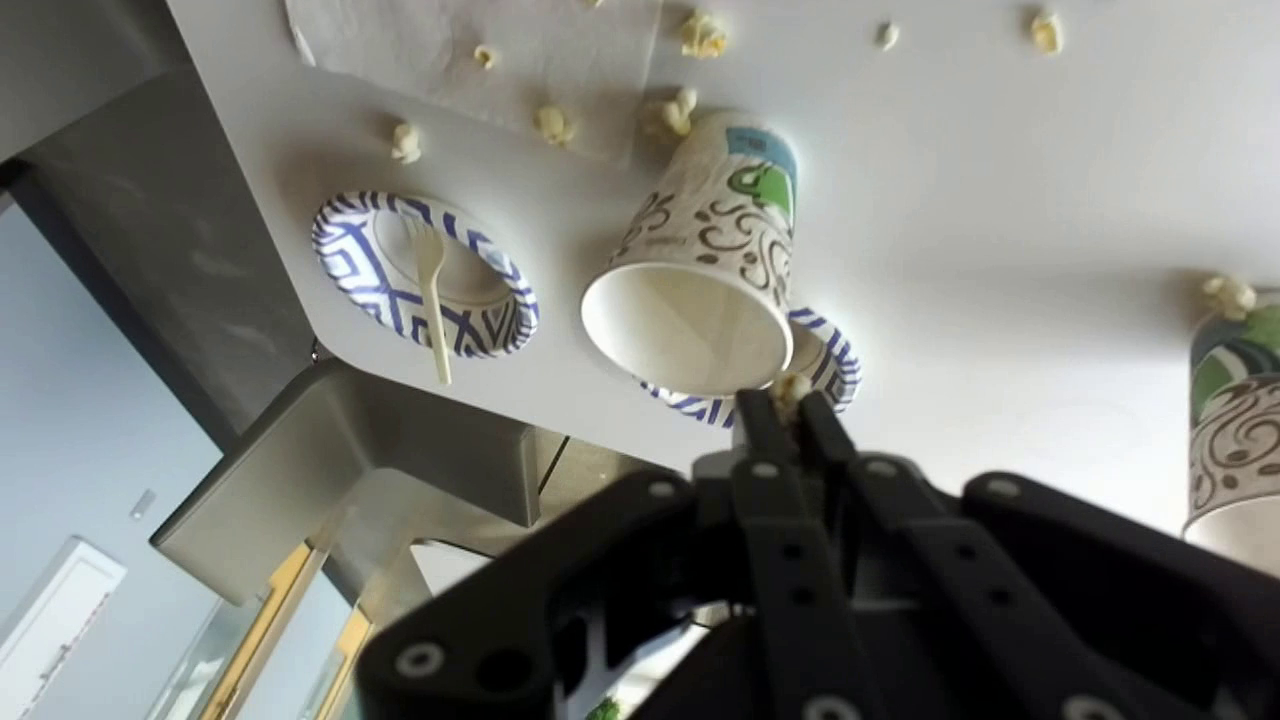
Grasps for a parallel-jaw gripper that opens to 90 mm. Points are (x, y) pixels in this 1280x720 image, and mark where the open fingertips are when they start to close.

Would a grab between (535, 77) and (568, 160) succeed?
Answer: Yes

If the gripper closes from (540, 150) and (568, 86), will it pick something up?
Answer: Yes

